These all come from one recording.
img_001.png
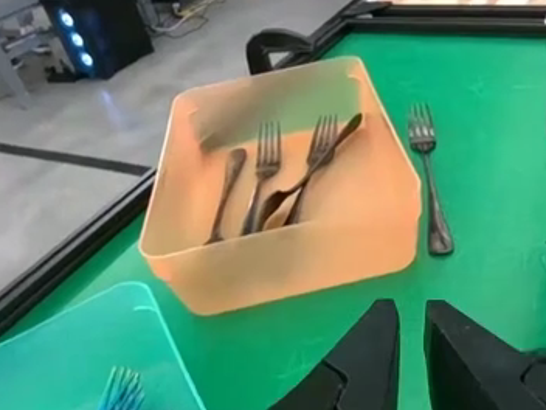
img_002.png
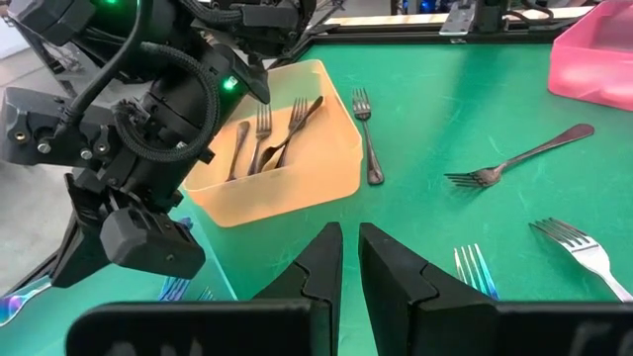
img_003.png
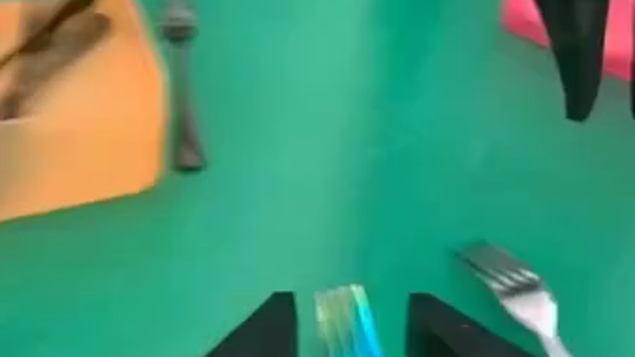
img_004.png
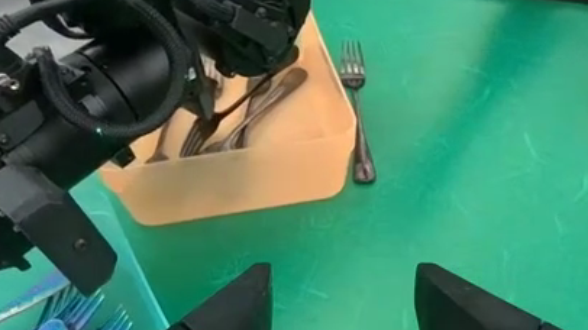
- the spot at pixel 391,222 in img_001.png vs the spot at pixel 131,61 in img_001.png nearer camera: The spot at pixel 391,222 in img_001.png.
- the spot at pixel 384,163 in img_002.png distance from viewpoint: 0.39 m.
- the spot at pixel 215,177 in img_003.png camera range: 0.35 m.
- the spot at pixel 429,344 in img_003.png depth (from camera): 0.09 m.
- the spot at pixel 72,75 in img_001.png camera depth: 3.49 m.
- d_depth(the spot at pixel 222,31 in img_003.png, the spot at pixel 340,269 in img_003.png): 0.16 m.
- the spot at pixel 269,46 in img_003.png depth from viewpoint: 0.46 m.
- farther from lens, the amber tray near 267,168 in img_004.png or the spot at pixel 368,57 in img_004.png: The spot at pixel 368,57 in img_004.png.
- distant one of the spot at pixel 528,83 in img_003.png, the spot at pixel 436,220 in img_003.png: The spot at pixel 528,83 in img_003.png.
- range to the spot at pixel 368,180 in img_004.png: 0.38 m.
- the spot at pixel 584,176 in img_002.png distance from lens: 0.32 m.
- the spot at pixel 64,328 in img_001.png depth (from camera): 0.30 m.
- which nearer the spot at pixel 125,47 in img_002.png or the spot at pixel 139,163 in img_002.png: The spot at pixel 125,47 in img_002.png.
